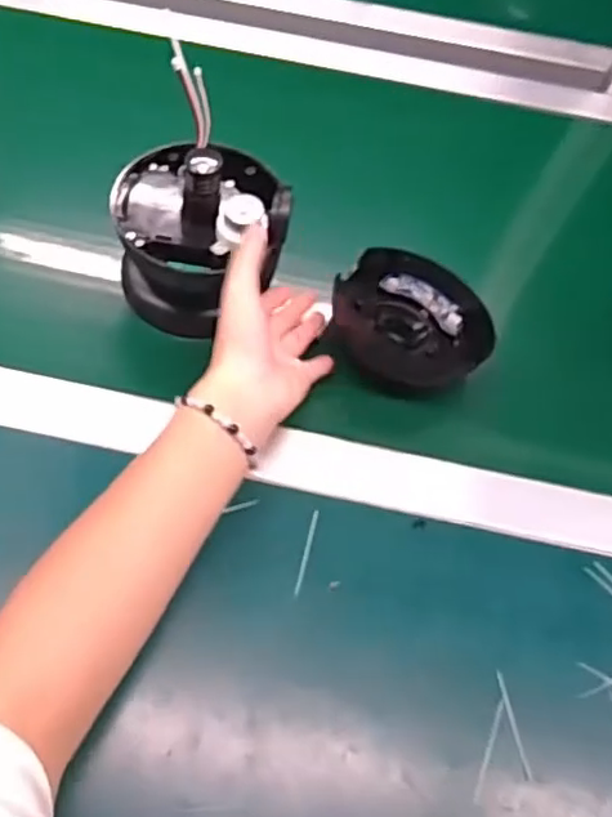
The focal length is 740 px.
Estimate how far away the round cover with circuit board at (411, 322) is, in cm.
52.2
